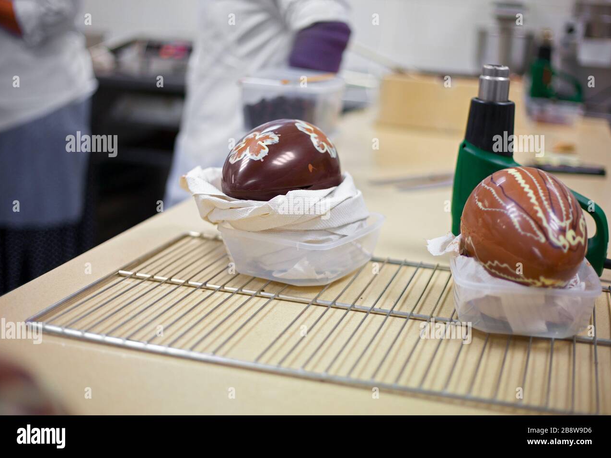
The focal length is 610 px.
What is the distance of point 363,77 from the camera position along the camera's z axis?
7.65 feet

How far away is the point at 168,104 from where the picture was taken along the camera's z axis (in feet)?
7.68

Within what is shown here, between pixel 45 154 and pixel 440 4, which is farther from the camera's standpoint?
pixel 440 4

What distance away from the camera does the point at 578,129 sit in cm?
177

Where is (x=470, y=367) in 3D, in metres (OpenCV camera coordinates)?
(0.16, 0.13, 0.60)

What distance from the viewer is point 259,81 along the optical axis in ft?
3.90

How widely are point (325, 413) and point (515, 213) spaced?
0.28 metres

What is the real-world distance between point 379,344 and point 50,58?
1.40m

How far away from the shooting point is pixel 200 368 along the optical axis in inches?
23.2

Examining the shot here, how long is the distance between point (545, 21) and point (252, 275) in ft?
6.18

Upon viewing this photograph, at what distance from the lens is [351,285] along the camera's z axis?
0.79m

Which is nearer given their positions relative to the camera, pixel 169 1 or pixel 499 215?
pixel 499 215

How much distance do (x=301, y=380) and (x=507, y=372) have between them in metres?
0.20

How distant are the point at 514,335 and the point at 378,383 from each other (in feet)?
0.61

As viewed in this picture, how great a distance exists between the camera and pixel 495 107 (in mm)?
794

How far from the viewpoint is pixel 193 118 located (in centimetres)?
156

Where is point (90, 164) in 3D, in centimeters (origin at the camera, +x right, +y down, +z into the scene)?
(-72, -22, 205)

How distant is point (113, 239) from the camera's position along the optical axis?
91 centimetres

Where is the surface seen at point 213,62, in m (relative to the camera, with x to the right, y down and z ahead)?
(-0.23, -0.41, 1.51)

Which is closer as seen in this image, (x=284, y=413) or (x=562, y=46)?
(x=284, y=413)
